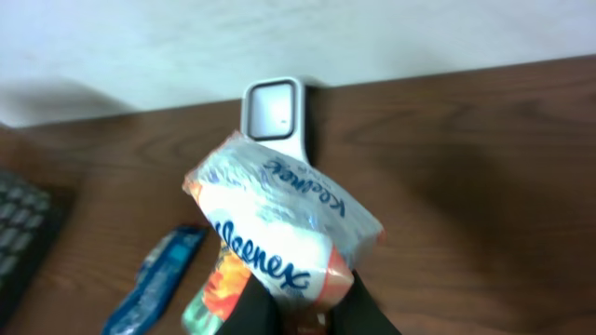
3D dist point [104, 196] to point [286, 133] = 363 mm
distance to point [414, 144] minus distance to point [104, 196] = -126 mm
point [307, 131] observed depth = 431 mm
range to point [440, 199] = 352 mm
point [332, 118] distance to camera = 460 mm
